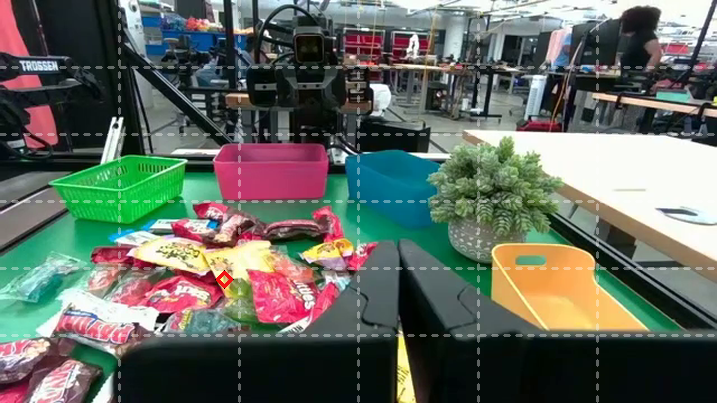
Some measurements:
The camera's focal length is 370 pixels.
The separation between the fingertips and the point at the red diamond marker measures 30.1cm.
